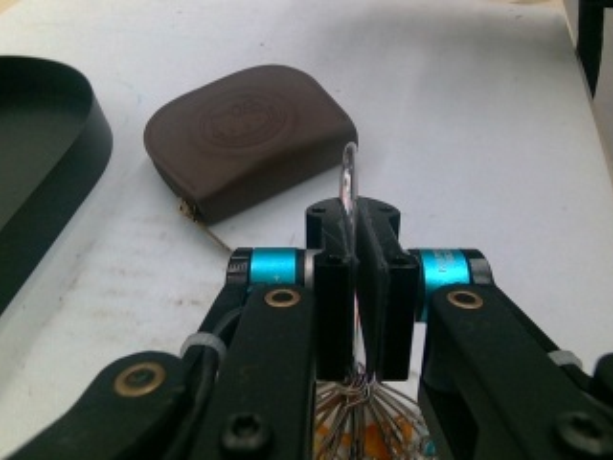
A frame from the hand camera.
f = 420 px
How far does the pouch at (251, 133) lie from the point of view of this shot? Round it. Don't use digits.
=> Twenty-two centimetres
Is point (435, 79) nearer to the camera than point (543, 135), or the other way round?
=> Point (543, 135)
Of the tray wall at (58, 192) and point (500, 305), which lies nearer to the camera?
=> Point (500, 305)
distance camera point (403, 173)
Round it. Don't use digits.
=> Twenty-four centimetres
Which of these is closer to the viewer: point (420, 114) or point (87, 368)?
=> Point (87, 368)
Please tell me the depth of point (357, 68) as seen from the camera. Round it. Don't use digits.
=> Thirty-one centimetres
